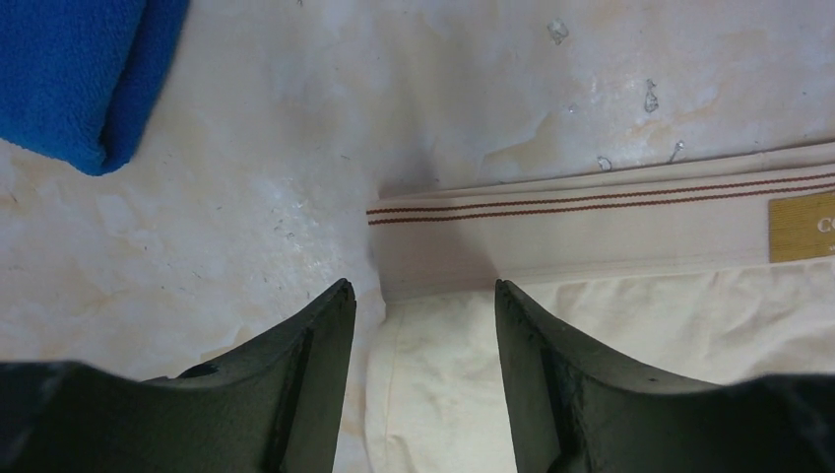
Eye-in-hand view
Q1. where's the small gold label relative to the fingertips? xyz in cm, axes x right, y down, z forward
A1. (13.2, -2.6, -0.2)

